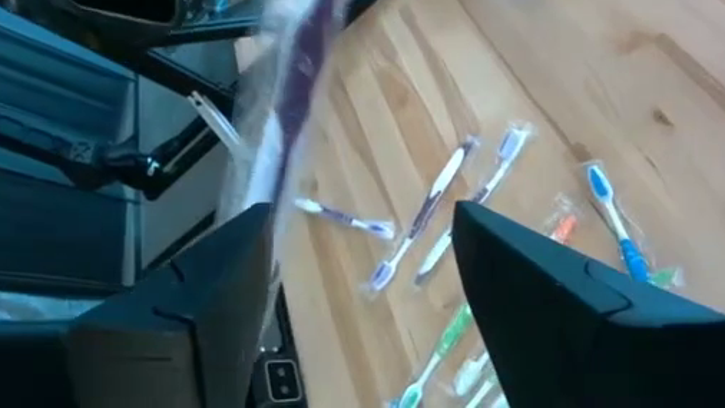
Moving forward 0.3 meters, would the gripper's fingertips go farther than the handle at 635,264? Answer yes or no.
yes
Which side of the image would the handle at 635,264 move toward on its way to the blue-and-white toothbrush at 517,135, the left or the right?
left
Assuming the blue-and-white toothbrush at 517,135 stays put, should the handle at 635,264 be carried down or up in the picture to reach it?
up
